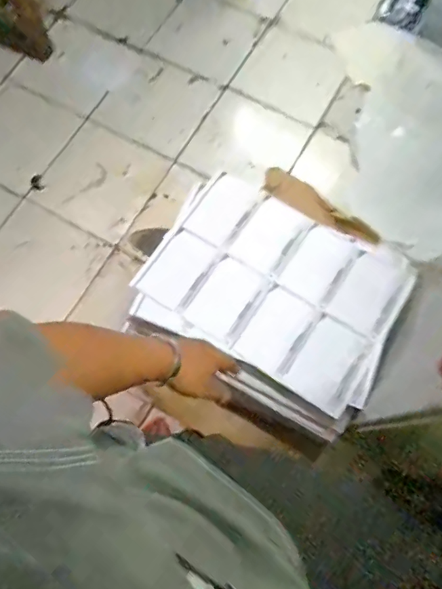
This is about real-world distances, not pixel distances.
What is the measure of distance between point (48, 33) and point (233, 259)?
927mm

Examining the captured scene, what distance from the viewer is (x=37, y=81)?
1.260 metres

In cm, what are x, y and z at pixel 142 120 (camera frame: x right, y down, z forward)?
(-21.3, -47.3, 125.6)

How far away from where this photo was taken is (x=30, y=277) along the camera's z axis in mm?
1110

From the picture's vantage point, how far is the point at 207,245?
2.852 ft

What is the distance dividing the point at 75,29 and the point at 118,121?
292 millimetres

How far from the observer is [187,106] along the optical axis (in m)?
1.266

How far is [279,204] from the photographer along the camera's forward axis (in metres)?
0.895

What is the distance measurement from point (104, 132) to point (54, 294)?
1.529ft

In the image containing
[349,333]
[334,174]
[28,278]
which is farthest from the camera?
[334,174]

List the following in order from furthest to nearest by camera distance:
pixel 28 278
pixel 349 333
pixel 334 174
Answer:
pixel 334 174 → pixel 28 278 → pixel 349 333

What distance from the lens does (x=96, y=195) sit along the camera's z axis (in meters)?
1.218

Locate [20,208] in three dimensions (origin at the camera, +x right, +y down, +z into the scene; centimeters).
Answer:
(-51.9, -22.1, 119.4)

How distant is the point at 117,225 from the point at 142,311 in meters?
0.444

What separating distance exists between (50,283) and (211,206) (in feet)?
1.548

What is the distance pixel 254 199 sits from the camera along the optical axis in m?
0.894

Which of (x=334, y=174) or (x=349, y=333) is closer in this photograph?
(x=349, y=333)

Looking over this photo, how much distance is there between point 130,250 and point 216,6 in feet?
2.498

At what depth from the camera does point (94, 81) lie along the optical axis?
1269 mm

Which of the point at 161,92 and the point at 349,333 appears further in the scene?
the point at 161,92

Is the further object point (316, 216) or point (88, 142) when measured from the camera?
point (88, 142)

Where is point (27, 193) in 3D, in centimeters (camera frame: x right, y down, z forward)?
(-50.4, -26.3, 120.2)

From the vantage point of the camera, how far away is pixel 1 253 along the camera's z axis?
114.1 centimetres
